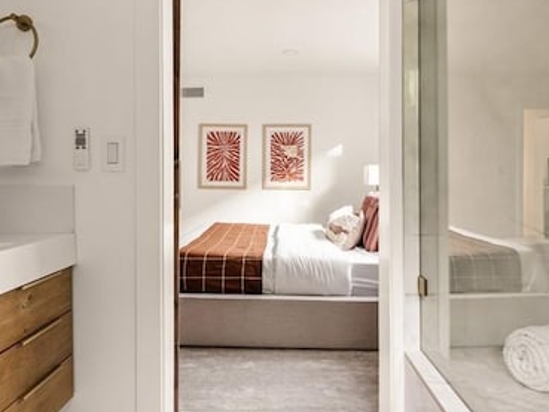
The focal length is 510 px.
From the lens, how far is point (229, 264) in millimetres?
3318

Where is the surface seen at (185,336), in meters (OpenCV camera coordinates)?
(-0.56, 0.82, 3.25)

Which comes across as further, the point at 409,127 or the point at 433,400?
the point at 409,127

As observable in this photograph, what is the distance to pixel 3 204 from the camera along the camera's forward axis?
176 cm

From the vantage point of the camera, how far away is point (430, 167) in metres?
1.63

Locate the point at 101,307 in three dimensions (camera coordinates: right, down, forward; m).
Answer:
(-0.59, 0.34, 1.76)

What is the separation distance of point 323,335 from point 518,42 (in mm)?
2340

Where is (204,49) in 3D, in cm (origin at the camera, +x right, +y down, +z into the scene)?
(-67, -151, 484)

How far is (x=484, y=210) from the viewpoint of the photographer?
1369 mm

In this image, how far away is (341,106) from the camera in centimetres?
611

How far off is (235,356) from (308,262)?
0.72m

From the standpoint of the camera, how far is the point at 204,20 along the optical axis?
3897 millimetres

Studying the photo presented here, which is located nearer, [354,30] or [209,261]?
[209,261]

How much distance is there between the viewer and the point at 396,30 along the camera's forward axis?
169cm

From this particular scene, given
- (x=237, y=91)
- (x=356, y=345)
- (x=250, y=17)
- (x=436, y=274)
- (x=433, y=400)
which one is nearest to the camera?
(x=433, y=400)

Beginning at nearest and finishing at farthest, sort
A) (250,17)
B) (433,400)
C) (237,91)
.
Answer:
(433,400), (250,17), (237,91)

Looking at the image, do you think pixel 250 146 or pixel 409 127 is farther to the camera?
pixel 250 146

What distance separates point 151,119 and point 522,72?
3.70ft

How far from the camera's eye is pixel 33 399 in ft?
4.76

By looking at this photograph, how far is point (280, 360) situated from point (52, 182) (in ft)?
5.98

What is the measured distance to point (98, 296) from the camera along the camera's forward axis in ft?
5.78

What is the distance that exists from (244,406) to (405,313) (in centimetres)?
110

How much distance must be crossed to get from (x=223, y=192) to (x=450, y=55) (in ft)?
16.1
